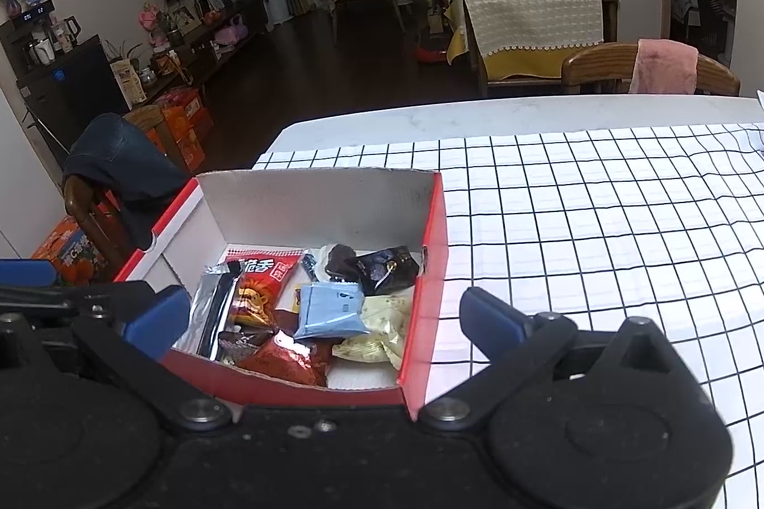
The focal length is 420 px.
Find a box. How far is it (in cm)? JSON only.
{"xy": [370, 209], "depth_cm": 42.1}
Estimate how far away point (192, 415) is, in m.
0.055
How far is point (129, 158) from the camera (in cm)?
89.6
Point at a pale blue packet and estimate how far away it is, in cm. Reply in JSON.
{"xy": [330, 307], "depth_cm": 34.3}
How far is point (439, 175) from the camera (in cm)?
36.0
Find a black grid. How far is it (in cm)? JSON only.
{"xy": [663, 225], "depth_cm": 36.0}
